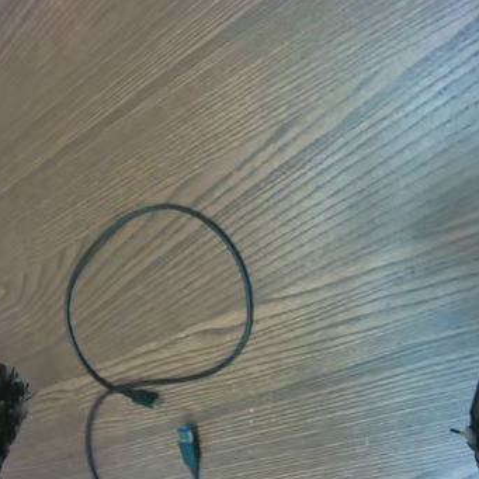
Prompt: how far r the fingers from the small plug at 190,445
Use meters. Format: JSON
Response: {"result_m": 0.358}

